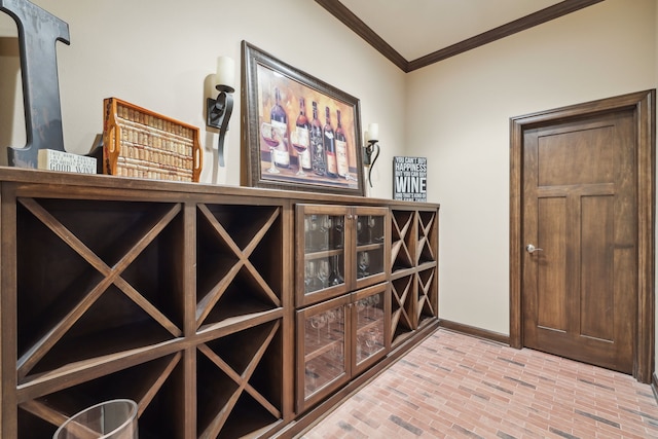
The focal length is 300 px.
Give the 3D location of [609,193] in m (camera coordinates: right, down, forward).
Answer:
(2.25, -0.21, 2.40)

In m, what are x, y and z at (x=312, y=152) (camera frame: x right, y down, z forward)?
(-0.13, -0.50, 2.25)

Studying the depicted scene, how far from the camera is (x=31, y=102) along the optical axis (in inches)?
41.6

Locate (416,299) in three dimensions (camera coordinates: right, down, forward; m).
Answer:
(0.82, 0.75, 2.80)

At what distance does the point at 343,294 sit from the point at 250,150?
107 cm

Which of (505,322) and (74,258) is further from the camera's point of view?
(505,322)

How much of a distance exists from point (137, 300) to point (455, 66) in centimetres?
345

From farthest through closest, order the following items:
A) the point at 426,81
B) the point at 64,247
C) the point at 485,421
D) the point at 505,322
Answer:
the point at 426,81 → the point at 505,322 → the point at 485,421 → the point at 64,247

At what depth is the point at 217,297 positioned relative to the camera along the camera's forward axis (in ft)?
4.20

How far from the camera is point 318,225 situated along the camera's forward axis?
69.5 inches

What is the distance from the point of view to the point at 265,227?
148 centimetres

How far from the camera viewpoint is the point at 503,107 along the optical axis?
284 cm

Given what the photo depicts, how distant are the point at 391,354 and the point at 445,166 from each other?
6.53ft

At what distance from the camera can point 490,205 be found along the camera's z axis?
293cm

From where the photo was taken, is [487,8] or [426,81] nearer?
[487,8]

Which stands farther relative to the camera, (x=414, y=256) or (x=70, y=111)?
(x=414, y=256)

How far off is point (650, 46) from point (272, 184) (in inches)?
116

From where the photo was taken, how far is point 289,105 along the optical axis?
2.12 metres

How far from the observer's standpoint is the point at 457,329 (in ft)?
10.3

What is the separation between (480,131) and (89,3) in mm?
3052

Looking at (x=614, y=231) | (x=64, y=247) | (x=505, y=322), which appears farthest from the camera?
(x=505, y=322)

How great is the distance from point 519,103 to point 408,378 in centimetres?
259

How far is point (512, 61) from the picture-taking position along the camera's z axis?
279 centimetres
